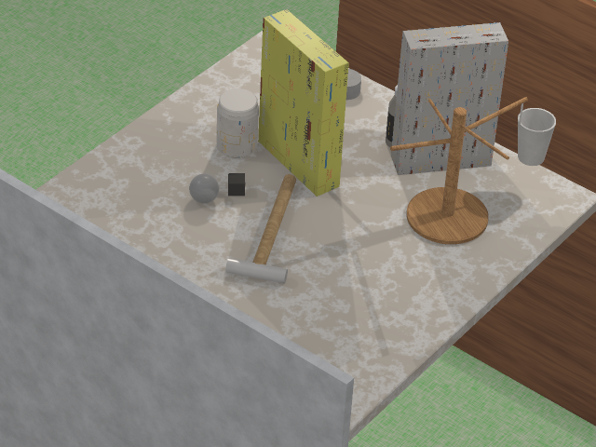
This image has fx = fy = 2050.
<question>The box at 450,86 is how far from the camera (m)? Round it.</question>
<answer>3.8 meters</answer>
<question>Find the depth of the hammer at 266,241. Answer in m. Round it.</question>
<answer>3.8 meters</answer>
<question>From the camera, how far is the surface at 229,192 (m)? Round it.</question>
<answer>3.9 meters</answer>
<question>Compute the depth of the block at 236,183 in camera coordinates. Answer in m. Round it.</question>
<answer>3.9 meters</answer>
<question>The surface at 188,73 further away than the surface at 291,21?</question>
<answer>yes</answer>
<question>Which lies at a shorter distance from the camera: the surface at 326,84 or the surface at 395,72?</question>
<answer>the surface at 326,84</answer>
<question>depth from camera for the surface at 234,183
Answer in m. Round it.</question>
<answer>3.9 meters</answer>
<question>please estimate depth for the surface at 507,412
Answer in m. Round it.</question>
<answer>4.7 meters</answer>
